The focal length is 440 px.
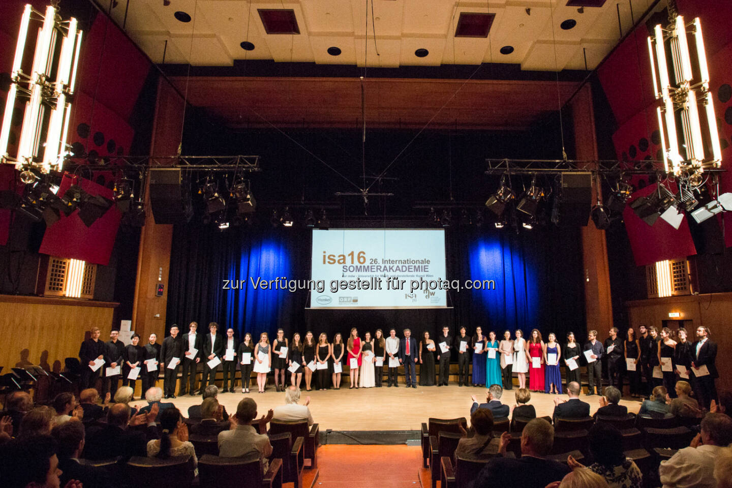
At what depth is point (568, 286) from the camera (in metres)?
11.2

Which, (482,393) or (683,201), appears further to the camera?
(482,393)

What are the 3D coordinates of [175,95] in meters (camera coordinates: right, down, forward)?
(-4.39, -3.42, 10.06)

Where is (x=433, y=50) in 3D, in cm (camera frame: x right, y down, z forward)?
(143, -406, 916)

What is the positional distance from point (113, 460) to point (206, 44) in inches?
336

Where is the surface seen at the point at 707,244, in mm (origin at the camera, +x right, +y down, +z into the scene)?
(5697, 4, 7270)

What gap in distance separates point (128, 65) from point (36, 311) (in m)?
4.98

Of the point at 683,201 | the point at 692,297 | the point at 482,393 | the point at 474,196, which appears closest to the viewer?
the point at 683,201

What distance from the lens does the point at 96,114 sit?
7.90m

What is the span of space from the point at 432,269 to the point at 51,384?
26.5 ft

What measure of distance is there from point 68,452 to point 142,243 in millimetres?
7428

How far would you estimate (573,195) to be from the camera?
7145mm

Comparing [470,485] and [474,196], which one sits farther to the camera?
[474,196]

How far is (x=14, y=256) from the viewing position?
257 inches

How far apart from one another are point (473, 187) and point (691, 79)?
6.26m

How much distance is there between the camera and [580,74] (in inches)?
388

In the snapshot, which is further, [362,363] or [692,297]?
[362,363]

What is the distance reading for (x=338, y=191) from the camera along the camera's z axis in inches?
454

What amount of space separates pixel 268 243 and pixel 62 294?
514 centimetres

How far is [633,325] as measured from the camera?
910 cm

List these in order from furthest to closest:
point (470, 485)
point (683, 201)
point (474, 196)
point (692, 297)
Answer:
1. point (474, 196)
2. point (692, 297)
3. point (683, 201)
4. point (470, 485)

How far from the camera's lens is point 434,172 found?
11.7 m

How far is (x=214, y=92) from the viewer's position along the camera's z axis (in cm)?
1034
